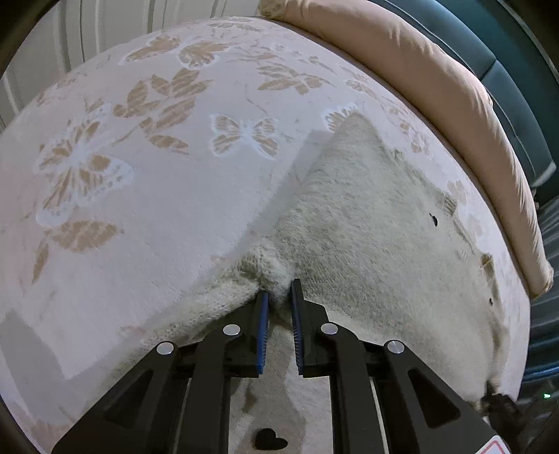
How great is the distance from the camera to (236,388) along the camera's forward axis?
0.096m

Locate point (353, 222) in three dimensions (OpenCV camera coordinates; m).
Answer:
(0.053, -0.007, 0.152)

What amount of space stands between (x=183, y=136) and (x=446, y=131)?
22.83 inches

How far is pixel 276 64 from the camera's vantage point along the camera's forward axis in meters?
0.232

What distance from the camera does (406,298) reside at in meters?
0.139

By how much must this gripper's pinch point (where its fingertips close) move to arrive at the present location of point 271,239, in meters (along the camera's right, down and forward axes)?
(-0.006, -0.030, 0.002)

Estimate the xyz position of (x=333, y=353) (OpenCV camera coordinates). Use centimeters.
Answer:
(1.8, 4.3, 6.6)

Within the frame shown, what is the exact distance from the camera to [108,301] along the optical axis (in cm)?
8.9

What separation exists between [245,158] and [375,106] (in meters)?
0.263

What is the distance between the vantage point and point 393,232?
16.0 cm

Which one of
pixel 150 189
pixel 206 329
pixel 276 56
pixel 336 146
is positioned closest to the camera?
pixel 206 329

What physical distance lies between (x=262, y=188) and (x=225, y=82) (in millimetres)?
142

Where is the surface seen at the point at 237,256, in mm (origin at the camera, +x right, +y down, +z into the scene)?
(-27, 15, 127)

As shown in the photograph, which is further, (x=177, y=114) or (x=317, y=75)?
(x=317, y=75)

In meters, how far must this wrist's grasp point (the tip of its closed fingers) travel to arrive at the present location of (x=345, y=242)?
0.053

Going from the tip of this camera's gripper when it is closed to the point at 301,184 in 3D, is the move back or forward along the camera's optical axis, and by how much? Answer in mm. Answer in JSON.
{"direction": "forward", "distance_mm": 32}

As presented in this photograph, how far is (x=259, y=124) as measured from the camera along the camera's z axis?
173mm

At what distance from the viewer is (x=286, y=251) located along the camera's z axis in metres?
0.129

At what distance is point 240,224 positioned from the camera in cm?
13.5

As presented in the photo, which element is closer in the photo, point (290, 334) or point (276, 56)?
point (290, 334)

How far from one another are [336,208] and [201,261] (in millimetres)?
101

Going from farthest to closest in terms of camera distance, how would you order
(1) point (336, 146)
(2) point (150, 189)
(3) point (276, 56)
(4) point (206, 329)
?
(3) point (276, 56) → (1) point (336, 146) → (2) point (150, 189) → (4) point (206, 329)

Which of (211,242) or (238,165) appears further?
(238,165)

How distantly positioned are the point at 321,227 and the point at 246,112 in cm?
12.7

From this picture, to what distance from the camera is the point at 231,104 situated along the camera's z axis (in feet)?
0.566

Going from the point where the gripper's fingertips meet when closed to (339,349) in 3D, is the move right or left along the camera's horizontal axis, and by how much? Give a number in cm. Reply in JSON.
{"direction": "right", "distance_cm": 2.0}

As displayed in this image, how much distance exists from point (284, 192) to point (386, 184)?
10.4 centimetres
